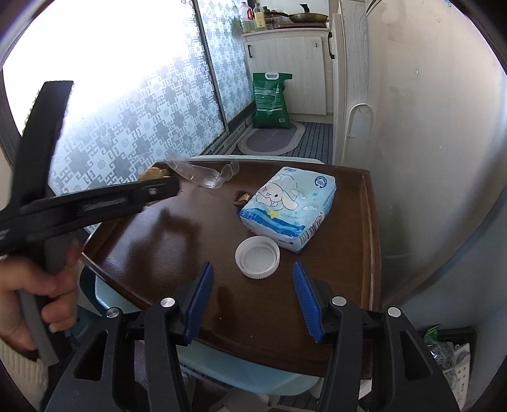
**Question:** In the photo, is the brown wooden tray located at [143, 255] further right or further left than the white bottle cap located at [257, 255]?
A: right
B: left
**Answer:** B

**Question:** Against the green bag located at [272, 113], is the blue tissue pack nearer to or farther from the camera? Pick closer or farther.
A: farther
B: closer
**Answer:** B

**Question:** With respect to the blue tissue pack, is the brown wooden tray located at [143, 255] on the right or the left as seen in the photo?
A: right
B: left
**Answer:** B

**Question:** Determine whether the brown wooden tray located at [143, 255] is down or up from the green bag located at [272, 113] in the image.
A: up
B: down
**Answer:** B

